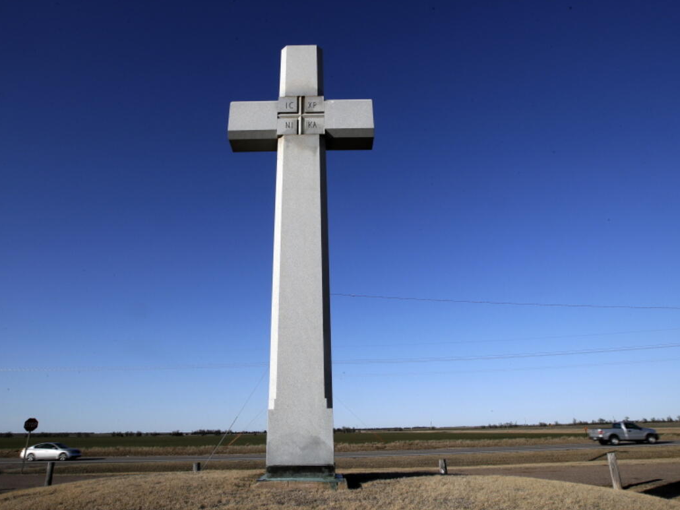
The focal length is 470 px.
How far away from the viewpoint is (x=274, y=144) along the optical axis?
29.7 feet

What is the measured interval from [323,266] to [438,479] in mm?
3722

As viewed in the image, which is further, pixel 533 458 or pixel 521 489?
pixel 533 458

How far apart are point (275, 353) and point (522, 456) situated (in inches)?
920

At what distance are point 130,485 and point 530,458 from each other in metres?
23.8

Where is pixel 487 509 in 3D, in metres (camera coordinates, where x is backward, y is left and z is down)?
(-5.82, -1.77, 3.07)

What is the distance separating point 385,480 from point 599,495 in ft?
9.87

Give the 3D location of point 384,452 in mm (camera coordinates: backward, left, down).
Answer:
(-32895, -3042, 13602)

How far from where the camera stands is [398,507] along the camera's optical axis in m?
5.67

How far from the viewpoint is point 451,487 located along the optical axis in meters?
6.74

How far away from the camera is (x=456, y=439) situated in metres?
52.6

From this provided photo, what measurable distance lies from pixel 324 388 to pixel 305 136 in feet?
14.7

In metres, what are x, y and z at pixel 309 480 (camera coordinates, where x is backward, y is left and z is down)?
(-6.72, 0.44, 3.21)

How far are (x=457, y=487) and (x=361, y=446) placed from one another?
37.5 meters

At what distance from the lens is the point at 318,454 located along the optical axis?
22.7ft

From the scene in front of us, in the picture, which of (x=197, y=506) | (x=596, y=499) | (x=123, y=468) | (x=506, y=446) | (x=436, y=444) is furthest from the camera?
(x=436, y=444)

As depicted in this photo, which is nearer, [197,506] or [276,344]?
[197,506]

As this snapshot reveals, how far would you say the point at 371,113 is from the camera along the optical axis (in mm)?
9029

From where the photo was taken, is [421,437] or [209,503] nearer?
[209,503]

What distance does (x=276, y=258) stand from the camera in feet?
25.9

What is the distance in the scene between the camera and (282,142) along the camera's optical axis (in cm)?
871

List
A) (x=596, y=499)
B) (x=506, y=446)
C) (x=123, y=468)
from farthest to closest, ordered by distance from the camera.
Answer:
(x=506, y=446) → (x=123, y=468) → (x=596, y=499)

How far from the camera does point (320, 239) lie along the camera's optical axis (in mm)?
7853
